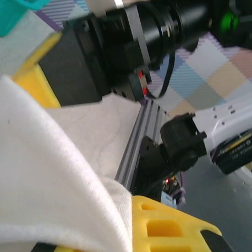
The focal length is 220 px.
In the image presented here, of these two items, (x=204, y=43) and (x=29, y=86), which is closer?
(x=29, y=86)

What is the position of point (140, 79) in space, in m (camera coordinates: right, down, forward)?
(0.011, -0.036, 0.166)

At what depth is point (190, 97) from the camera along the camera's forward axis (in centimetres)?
70.0

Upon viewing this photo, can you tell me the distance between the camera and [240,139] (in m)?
0.681

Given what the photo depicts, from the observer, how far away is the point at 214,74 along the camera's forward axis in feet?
2.122

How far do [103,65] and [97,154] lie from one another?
10.27 inches

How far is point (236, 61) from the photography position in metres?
0.617

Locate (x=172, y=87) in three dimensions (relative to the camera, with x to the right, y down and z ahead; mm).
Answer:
(152, -123, 695)

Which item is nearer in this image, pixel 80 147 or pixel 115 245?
pixel 115 245

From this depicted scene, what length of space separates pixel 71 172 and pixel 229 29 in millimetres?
203

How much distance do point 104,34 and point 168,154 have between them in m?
0.285

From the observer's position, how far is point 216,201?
0.591 meters

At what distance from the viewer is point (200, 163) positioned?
66.7 cm

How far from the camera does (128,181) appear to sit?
41.6cm

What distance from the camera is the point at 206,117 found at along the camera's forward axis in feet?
1.274

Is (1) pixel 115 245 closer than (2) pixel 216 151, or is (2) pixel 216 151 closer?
(1) pixel 115 245

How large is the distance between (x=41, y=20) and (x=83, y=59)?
1.731ft
